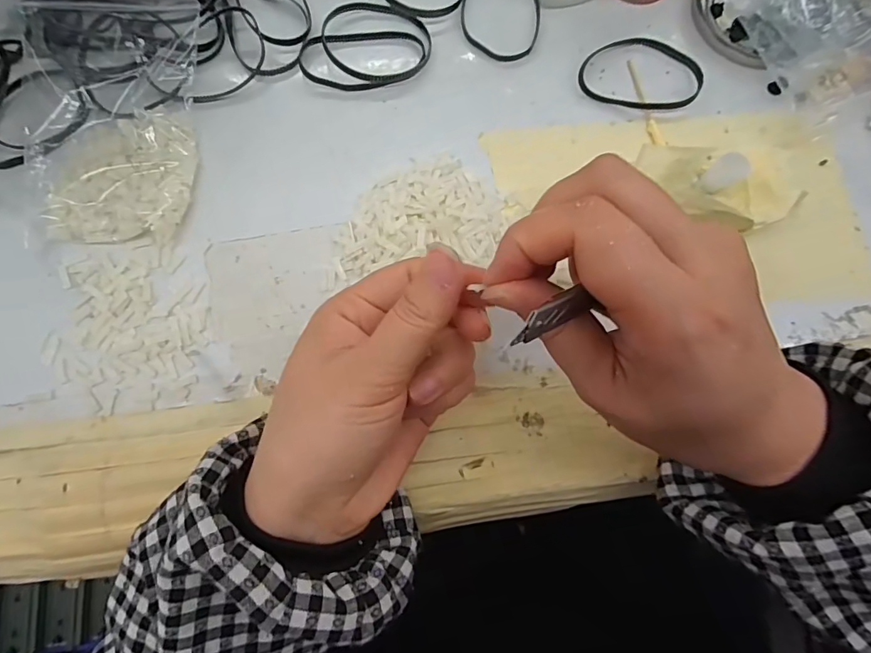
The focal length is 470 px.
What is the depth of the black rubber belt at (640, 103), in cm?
27.9
